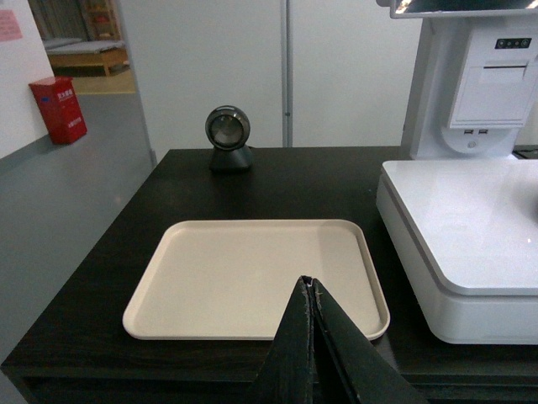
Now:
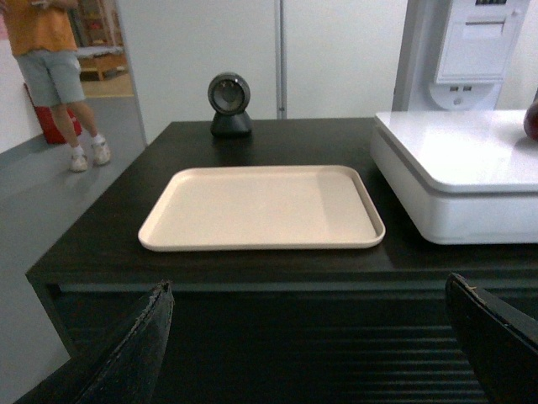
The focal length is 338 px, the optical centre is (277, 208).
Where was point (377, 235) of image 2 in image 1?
[381, 323]
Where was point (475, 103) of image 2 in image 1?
[491, 146]
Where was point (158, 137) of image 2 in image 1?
[154, 170]
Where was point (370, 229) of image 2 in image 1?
[373, 312]
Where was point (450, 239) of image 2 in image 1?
[462, 340]
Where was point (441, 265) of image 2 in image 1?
[451, 368]
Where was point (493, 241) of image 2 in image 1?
[511, 342]
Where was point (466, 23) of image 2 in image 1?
[484, 67]
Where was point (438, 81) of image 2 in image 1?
[451, 126]
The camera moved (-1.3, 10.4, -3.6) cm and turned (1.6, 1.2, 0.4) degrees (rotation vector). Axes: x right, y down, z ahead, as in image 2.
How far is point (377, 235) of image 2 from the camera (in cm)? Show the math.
Same point in image 1: (381, 323)
Lens distortion: small
With the camera's turn undone = (381, 323) rotated by (-1.6, -1.2, -0.4) degrees = (375, 332)
Disparity in y = 332 − 235 = 97 px
Pixels from centre = 332 − 208 = 124 px
Depth = (focal length × move down − pixels from centre × move ahead) ÷ disparity = (338 × 10.4 − 124 × (-3.6)) ÷ 97 = (3515.2 − (-446.4)) ÷ 97 = 3961.6 ÷ 97 = 40.8 cm
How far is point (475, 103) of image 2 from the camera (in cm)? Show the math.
Same point in image 1: (491, 146)
Lens distortion: small
With the camera's turn undone = (491, 146) rotated by (-1.6, -1.2, -0.4) degrees = (480, 155)
Disparity in y = 155 − 103 = 52 px
Pixels from centre = 155 − 208 = -53 px
Depth = (focal length × move down − pixels from centre × move ahead) ÷ disparity = (338 × 10.4 − (-53) × (-3.6)) ÷ 52 = (3515.2 − 190.8) ÷ 52 = 3324.4 ÷ 52 = 63.9 cm
